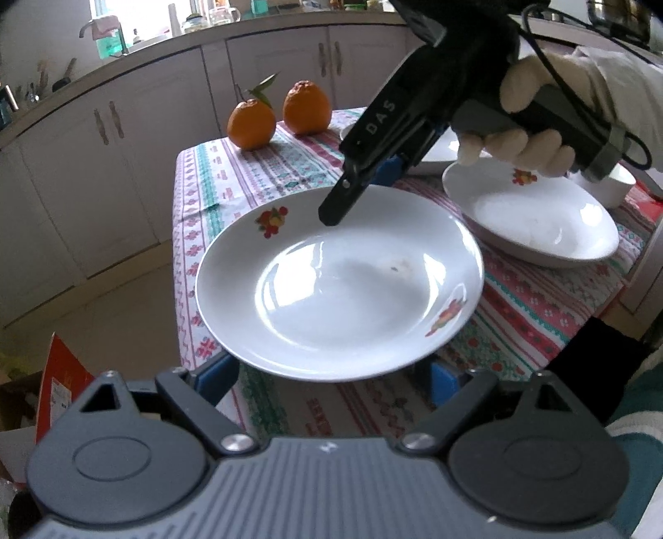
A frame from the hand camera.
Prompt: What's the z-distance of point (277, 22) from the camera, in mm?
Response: Estimated at 776 millimeters.

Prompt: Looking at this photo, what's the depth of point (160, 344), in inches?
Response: It's roughly 35.8 inches from the lens.

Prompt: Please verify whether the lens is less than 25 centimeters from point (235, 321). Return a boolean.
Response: True

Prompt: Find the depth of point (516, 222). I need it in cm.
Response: About 25.3 centimeters from the camera.

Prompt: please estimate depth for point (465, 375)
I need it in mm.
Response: Somewhere near 97 millimeters.

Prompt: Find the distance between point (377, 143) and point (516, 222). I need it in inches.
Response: That's roughly 7.3 inches.

